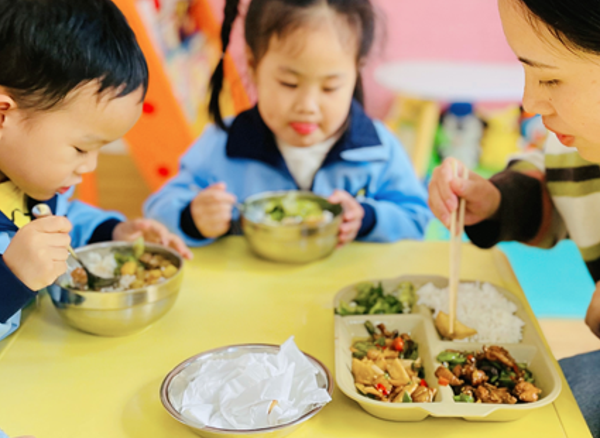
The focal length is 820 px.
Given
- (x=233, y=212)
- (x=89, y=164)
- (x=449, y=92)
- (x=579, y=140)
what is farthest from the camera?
(x=449, y=92)

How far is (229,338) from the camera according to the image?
1.11m

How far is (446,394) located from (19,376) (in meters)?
0.51

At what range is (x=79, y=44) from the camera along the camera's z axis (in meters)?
1.14

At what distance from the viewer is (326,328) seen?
113cm

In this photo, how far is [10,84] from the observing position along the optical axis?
1.14m

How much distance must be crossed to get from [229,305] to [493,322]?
38 centimetres

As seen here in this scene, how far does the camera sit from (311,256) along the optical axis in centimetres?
133

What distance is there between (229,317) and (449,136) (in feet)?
8.69

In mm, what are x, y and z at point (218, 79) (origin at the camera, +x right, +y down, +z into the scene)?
(-174, -299, 1772)

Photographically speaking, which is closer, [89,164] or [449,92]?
[89,164]

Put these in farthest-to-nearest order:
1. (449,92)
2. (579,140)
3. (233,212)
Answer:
(449,92)
(233,212)
(579,140)

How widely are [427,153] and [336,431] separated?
2.61 m

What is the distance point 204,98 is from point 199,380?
2.59m

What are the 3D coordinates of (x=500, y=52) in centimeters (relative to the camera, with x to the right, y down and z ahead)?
(100, -83, 399)

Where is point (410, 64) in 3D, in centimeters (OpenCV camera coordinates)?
(53, -75, 389)

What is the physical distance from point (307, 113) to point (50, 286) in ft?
2.18

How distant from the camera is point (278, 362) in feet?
3.18

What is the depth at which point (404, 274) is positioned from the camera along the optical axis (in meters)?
1.28

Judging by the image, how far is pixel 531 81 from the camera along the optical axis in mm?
1005

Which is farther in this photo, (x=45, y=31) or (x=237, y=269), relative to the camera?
(x=237, y=269)

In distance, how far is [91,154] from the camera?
4.00 feet

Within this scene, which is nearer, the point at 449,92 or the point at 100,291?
the point at 100,291
